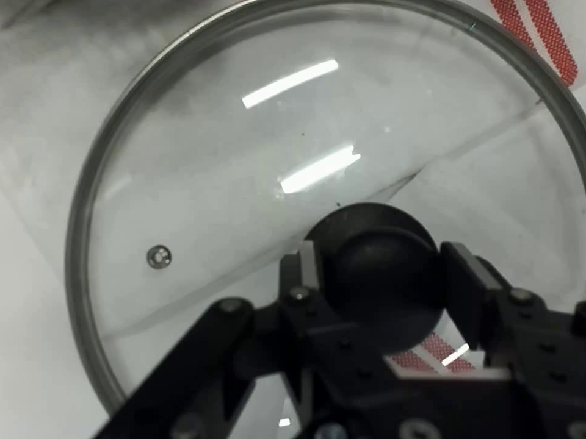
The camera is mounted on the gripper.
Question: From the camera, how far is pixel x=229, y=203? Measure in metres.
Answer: About 0.223 m

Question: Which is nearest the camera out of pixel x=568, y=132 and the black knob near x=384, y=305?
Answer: The black knob near x=384, y=305

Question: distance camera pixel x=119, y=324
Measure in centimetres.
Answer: About 22.3 cm

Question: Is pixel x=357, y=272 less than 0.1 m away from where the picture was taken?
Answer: No

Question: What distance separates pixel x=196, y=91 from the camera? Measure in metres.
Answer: About 0.218 m

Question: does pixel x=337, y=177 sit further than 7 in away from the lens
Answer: Yes

